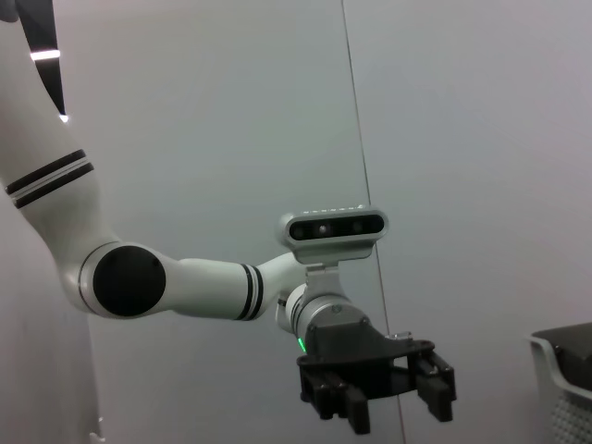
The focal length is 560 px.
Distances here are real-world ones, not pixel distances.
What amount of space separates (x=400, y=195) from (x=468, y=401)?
0.298 m

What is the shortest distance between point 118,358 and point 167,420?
0.336 feet

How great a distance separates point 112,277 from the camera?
1.472 feet

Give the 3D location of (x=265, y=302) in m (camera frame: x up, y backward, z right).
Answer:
(-0.076, -0.538, -0.036)

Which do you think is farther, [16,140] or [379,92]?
[379,92]

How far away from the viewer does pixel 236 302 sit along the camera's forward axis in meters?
0.518

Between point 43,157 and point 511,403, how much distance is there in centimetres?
67.0

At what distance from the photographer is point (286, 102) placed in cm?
75.5

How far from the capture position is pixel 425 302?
2.534 ft

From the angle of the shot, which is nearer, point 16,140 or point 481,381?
point 16,140

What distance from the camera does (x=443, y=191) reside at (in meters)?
0.778

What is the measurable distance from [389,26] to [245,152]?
0.263 meters

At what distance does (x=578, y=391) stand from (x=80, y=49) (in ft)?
2.251

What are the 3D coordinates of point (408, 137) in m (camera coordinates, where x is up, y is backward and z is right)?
(0.119, -0.774, 0.146)

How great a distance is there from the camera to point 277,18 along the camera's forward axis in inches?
29.68

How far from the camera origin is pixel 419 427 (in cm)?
76.7

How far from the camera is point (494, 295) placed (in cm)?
78.4

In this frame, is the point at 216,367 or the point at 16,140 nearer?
the point at 16,140

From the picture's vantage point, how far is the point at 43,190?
0.434 meters

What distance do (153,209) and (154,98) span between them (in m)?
0.145

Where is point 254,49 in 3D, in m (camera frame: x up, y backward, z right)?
(0.232, -0.750, -0.063)
